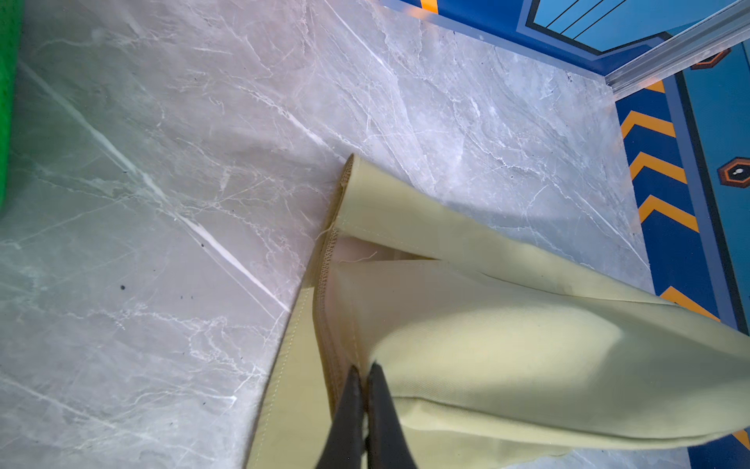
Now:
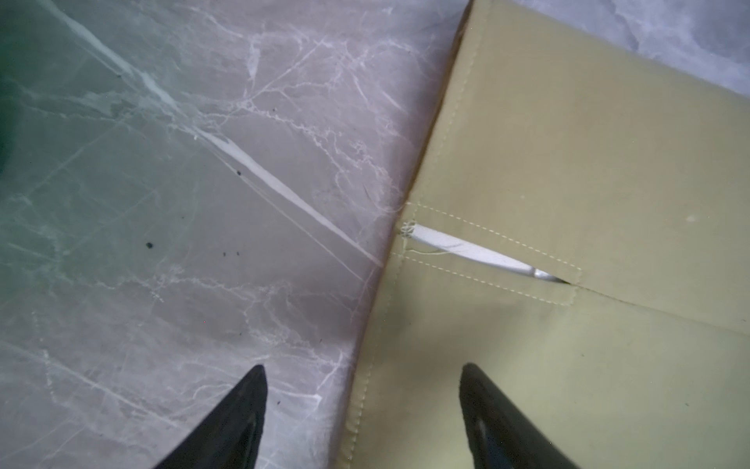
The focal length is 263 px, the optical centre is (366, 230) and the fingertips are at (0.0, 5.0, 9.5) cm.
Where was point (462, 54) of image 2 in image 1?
[345, 197]
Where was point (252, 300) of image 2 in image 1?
[196, 330]
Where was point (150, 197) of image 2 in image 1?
[131, 254]
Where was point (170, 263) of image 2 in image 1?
[137, 301]
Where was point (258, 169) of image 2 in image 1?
[216, 244]
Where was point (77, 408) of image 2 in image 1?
[18, 418]
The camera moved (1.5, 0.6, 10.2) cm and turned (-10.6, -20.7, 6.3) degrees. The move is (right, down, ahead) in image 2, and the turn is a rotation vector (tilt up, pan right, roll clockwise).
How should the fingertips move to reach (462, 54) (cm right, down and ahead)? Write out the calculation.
Same point in image 1: (345, 197)
Lens distortion: small
Without the rotation = (345, 197) rotated by (10.6, 20.7, -6.3) degrees = (437, 140)
Disparity in y = 140 - 54 = 86 px
Pixels from centre = 140 - 230 = -90 px
Depth = (focal length · move down - pixels from centre · move ahead) / disparity = (263 · 0.6 - (-90) · 10.2) / 86 = (157.8 - (-918)) / 86 = 1075.8 / 86 = 12.5 cm
Right of the camera ≈ 4.6 cm
Down from the camera ≈ -7.8 cm
Offset = (right, down, depth) - fingertips = (4.6, -7.8, 12.5) - (0.0, 5.0, 9.5) = (4.6, -12.8, 3.0) cm
If I closed now, would that point be between the fingertips? no
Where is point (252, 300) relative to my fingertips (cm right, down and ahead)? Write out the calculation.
Same point in image 1: (196, 330)
Lens distortion: small
Without the rotation = (196, 330) rotated by (10.6, 20.7, -6.3) degrees = (321, 278)
Disparity in x = 321 - 252 = 69 px
Pixels from centre = 321 - 366 = -45 px
Depth = (focal length · move right - pixels from centre · move ahead) / disparity = (263 · 1.5 - (-45) · 10.2) / 69 = (394.5 - (-459)) / 69 = 853.5 / 69 = 12.4 cm
Right of the camera ≈ -5.4 cm
Down from the camera ≈ 3.1 cm
Offset = (right, down, depth) - fingertips = (-5.4, 3.1, 12.4) - (0.0, 5.0, 9.5) = (-5.4, -1.9, 2.9) cm
If I closed now, would that point be between the fingertips? no
